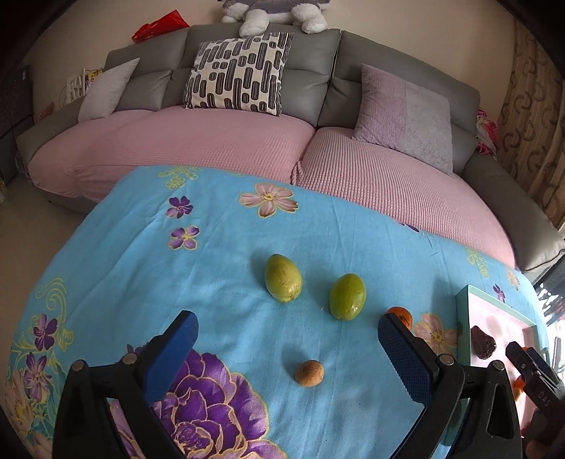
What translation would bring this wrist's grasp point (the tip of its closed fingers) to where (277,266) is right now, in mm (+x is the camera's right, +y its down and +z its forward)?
(-9, -18, 88)

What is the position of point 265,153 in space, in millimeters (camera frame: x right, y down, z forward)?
(-48, -219, 458)

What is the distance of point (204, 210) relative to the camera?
0.286 meters

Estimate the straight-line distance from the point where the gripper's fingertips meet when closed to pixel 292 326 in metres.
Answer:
0.088

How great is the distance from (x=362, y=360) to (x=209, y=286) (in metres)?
0.177

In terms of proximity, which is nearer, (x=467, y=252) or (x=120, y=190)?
(x=120, y=190)

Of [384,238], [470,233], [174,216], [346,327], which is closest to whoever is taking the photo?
[346,327]

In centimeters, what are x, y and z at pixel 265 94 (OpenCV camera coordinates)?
(-7.3, -53.4, 60.6)

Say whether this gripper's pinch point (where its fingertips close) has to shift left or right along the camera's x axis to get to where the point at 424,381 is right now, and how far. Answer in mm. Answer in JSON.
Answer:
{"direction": "right", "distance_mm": 52}

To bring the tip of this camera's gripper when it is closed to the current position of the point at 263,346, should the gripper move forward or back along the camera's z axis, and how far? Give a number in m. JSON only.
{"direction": "forward", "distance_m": 0.058}

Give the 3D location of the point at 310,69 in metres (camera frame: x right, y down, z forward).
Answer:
(0.104, -0.758, 0.680)

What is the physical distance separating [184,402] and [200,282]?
12.6 centimetres

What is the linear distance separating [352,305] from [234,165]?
1.174 feet

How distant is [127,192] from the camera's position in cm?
28.4

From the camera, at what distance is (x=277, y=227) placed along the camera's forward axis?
0.947 feet

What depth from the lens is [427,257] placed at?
0.981 ft

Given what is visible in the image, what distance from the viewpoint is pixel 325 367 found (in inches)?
7.18

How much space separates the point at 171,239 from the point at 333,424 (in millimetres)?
270

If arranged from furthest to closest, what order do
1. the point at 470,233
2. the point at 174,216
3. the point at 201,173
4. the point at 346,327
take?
the point at 470,233 → the point at 201,173 → the point at 174,216 → the point at 346,327

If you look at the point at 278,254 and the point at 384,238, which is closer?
the point at 278,254

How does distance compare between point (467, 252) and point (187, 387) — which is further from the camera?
point (467, 252)

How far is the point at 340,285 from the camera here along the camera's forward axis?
0.707 ft

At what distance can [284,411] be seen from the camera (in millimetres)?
147

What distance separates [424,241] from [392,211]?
0.096 meters

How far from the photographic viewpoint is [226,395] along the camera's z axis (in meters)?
0.148

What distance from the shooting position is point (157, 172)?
1.084ft

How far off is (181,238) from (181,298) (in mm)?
83
